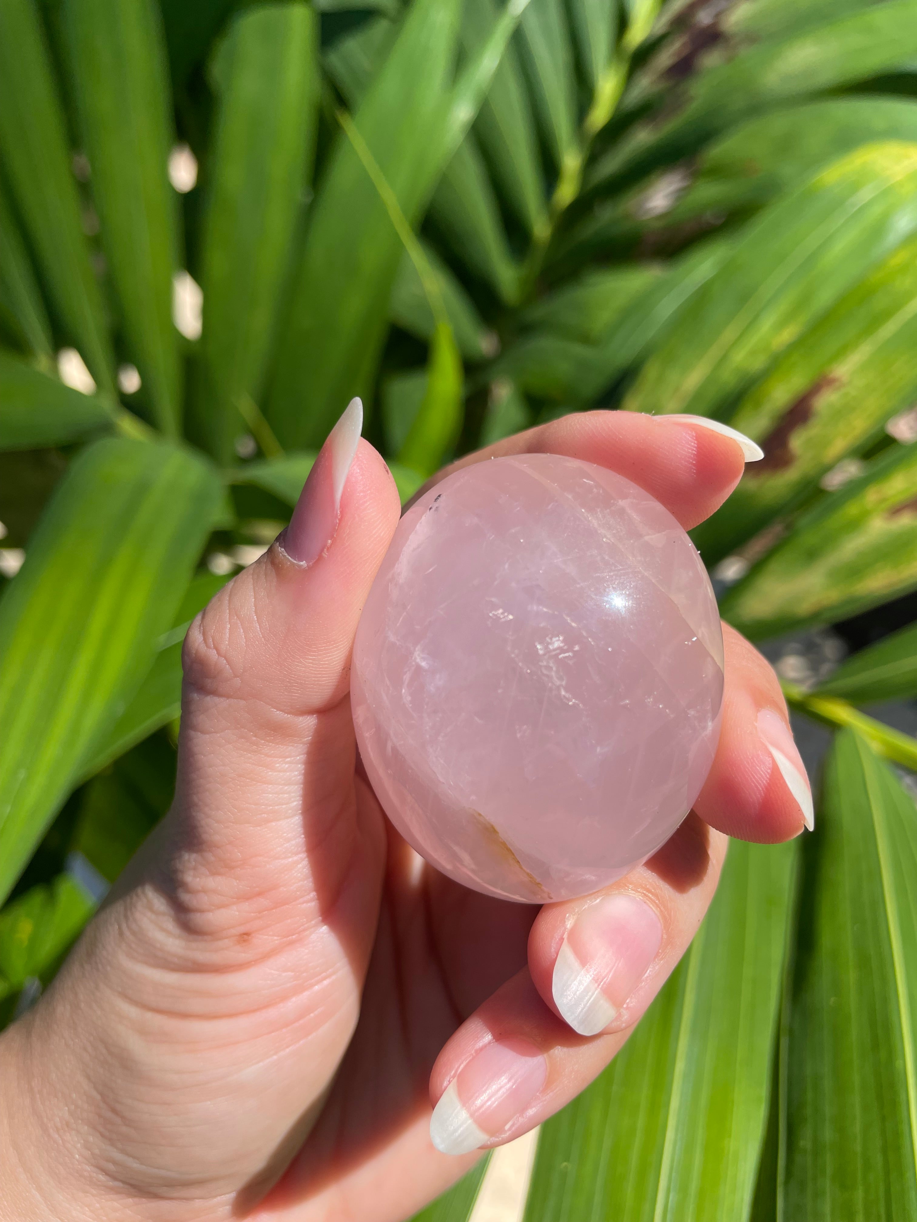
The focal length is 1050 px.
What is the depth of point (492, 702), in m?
0.133
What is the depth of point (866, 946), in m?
0.173
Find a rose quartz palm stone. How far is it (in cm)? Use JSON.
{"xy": [538, 678], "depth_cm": 13.2}
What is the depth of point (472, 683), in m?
0.133
